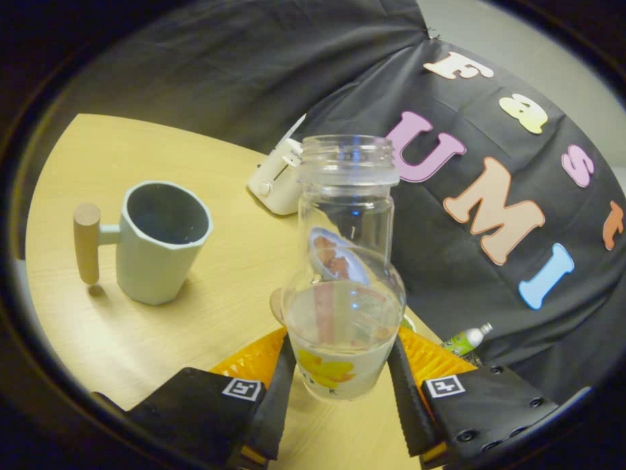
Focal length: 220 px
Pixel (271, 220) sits 49 cm from the camera.
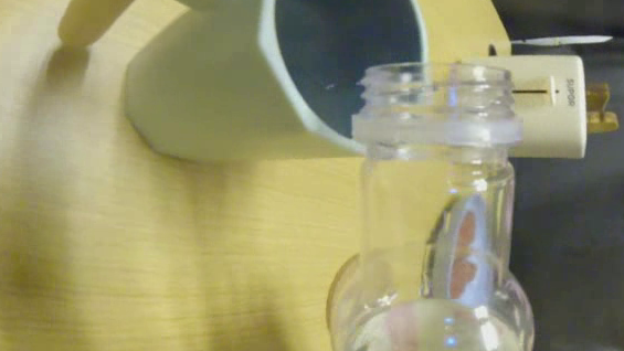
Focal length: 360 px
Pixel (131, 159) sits 17 cm from the camera.
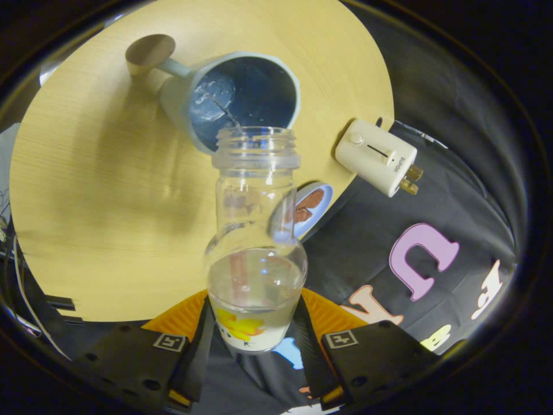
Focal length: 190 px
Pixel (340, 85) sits 27 cm from the camera.
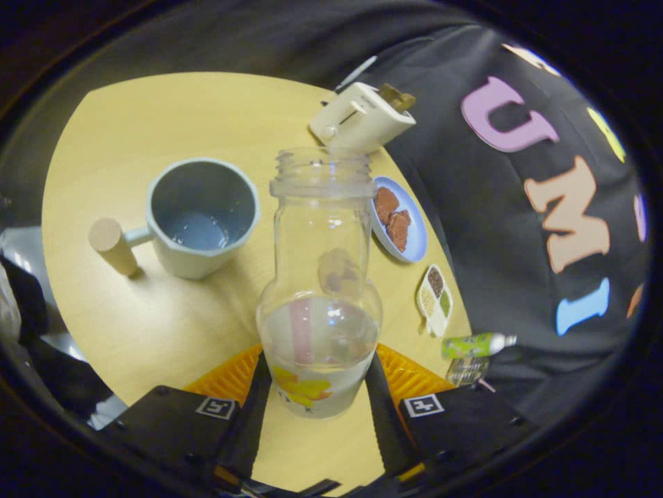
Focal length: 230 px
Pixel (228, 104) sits 31 cm from the camera.
